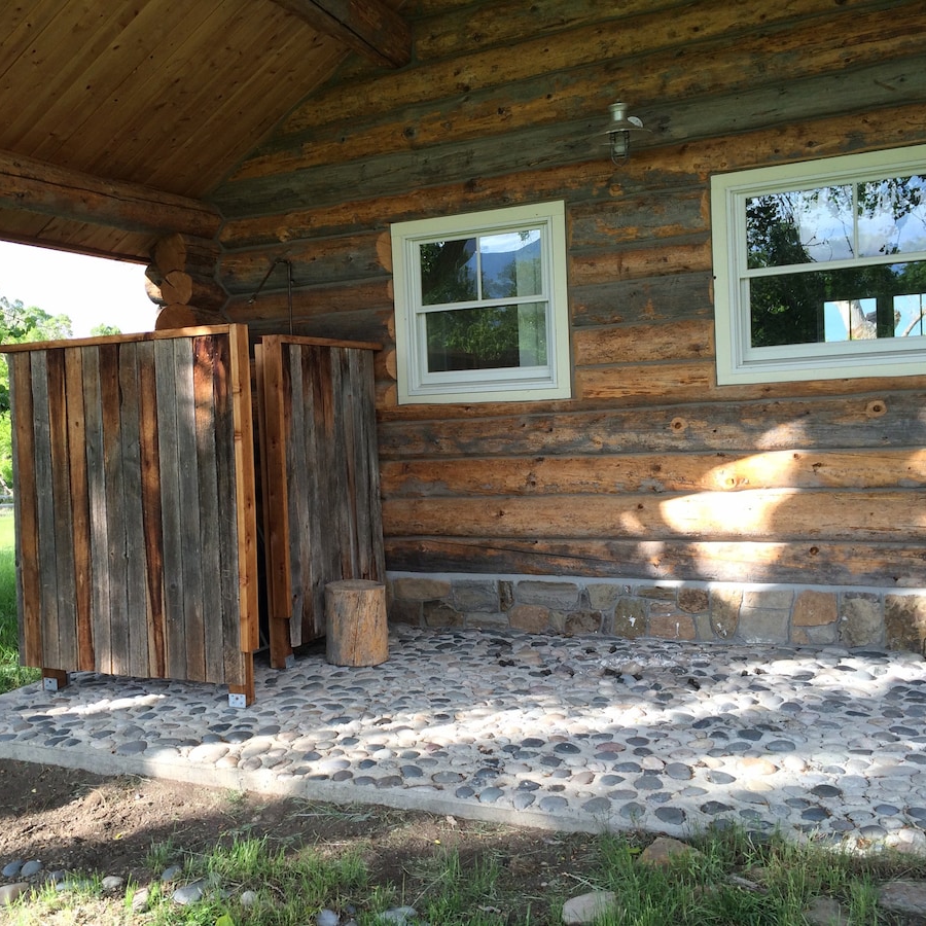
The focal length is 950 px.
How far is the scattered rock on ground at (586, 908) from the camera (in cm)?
277.3
